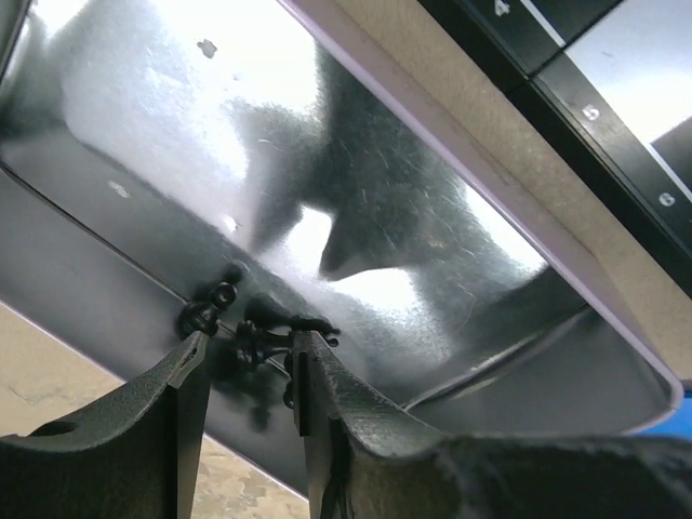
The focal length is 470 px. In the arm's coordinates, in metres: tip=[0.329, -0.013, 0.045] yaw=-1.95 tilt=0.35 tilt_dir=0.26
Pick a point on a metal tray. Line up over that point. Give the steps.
Metal tray: pixel (118, 146)
Going straight down, the gripper lands at: (278, 290)
Error right in the picture ~ -0.053 m
Error up in the picture ~ 0.051 m
Picture right, in the arm's axes = (cos(yaw), sin(yaw)) = (cos(-1.95), sin(-1.95)) = (-0.370, -0.929)
Picture up, in the arm's axes = (-sin(yaw), cos(yaw)) = (0.929, -0.370)
Move = error right * picture right + error up * picture up = -0.053 * (-0.370, -0.929) + 0.051 * (0.929, -0.370) = (0.067, 0.030) m
Goal = tip + move = (0.329, -0.013) + (0.067, 0.030) = (0.396, 0.017) m
Distance to move = sqrt(0.067**2 + 0.030**2) = 0.073 m
Already lined up (within 0.02 m)? 0.073 >= 0.02, so no
